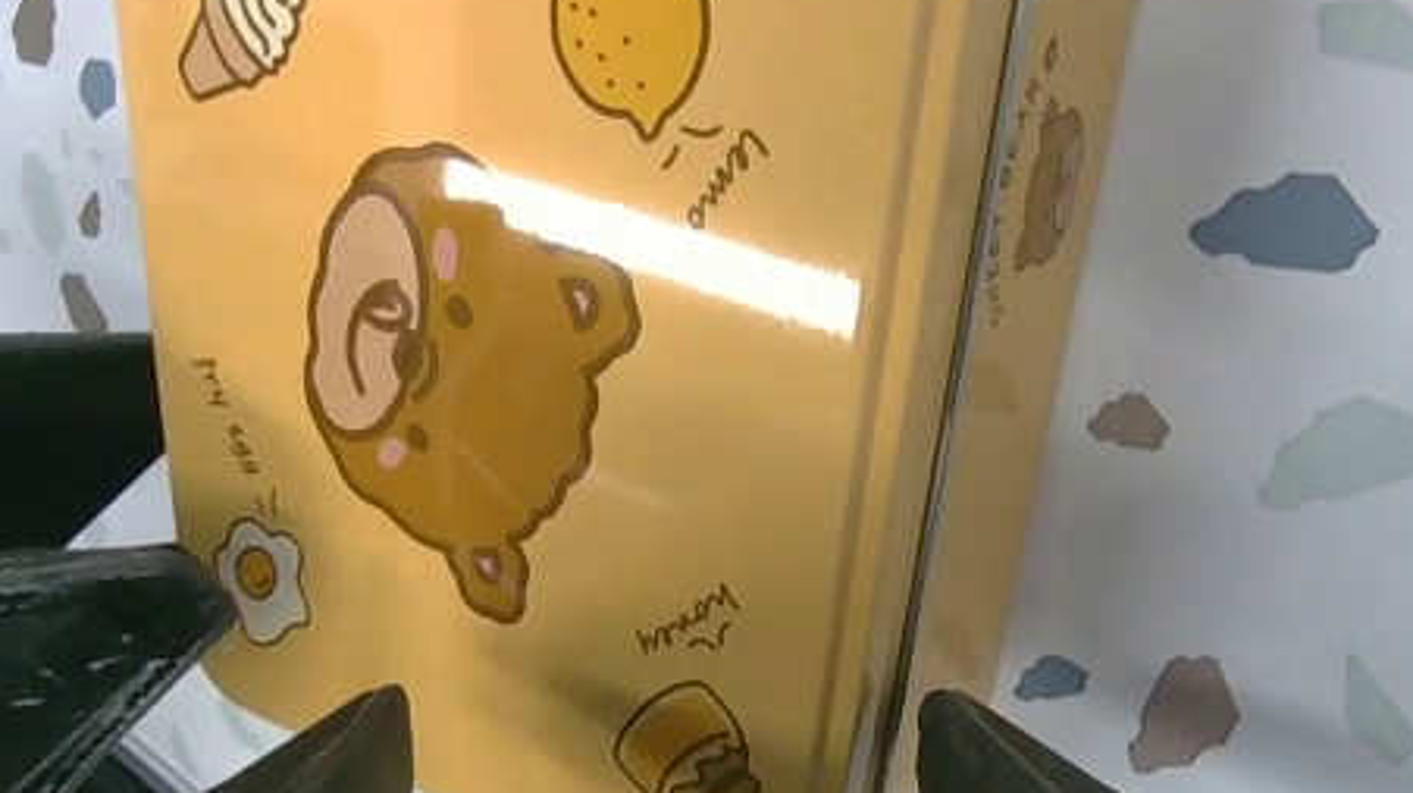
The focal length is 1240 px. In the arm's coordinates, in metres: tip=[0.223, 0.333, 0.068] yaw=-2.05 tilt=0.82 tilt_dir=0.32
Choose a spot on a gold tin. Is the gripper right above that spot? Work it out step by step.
Gold tin: at (618, 170)
Where the gripper would land: (665, 719)
Error right in the image ≈ -0.003 m
Error up in the image ≈ 0.064 m
Image right, in the arm's axes = (cos(yaw), sin(yaw)) = (cos(-2.05), sin(-2.05)) = (-0.461, -0.887)
Image up, in the arm's axes = (-sin(yaw), cos(yaw)) = (0.887, -0.461)
Move = error right * image right + error up * image up = -0.003 * (-0.461, -0.887) + 0.064 * (0.887, -0.461) = (0.058, -0.027) m
Goal = tip + move = (0.223, 0.333) + (0.058, -0.027) = (0.281, 0.306) m
Distance to move = sqrt(0.058^2 + (-0.027)^2) = 0.064 m
Lined up (within 0.02 m)? 0.064 >= 0.02, so no
